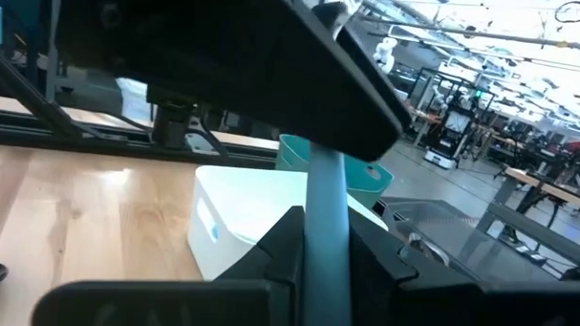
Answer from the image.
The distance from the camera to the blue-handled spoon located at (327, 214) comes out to 0.3 ft.
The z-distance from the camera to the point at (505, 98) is 15.7 ft.
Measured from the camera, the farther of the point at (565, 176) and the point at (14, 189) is the point at (565, 176).
